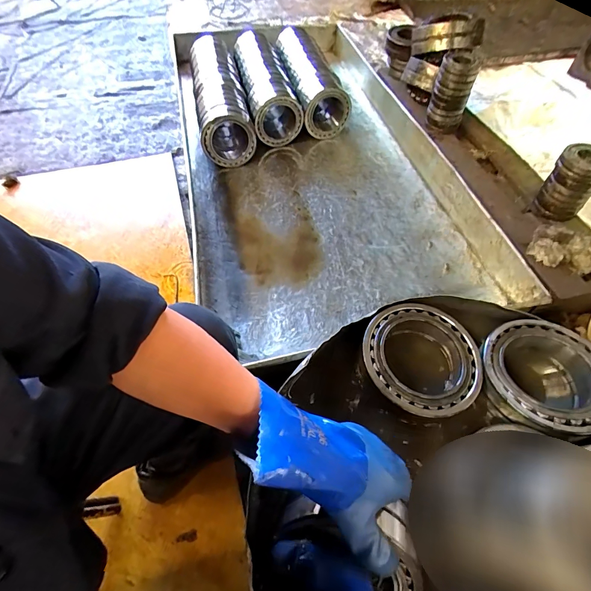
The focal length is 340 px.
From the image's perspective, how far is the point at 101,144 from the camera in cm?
127.1

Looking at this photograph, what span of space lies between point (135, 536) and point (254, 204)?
0.812 m

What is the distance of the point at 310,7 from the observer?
61.37 inches

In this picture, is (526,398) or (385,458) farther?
(526,398)

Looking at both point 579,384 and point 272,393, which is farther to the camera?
point 579,384

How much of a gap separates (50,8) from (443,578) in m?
2.714

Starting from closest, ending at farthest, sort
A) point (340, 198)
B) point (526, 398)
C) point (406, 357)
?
1. point (526, 398)
2. point (406, 357)
3. point (340, 198)

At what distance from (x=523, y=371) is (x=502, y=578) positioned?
0.291m

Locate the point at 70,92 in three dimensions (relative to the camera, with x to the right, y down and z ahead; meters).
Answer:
(-0.942, -0.849, 1.430)

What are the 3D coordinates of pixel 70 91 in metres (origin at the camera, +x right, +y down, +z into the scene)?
(-0.942, -0.853, 1.430)

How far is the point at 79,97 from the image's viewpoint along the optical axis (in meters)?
1.416

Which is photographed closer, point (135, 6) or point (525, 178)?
point (525, 178)

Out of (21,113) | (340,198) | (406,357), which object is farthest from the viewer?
(21,113)

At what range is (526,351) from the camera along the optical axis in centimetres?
52.6

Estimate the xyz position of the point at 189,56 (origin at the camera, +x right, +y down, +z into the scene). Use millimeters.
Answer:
(-368, -834, 1189)

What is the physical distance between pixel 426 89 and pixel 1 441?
4.358 ft

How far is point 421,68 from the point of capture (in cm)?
107.9

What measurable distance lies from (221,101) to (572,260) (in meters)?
1.027

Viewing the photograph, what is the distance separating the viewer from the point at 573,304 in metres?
0.837

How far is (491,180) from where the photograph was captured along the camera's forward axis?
1.093 meters

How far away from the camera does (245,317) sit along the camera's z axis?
2.556 feet

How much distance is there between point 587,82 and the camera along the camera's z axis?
1.572 m

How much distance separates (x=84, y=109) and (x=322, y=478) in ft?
5.451
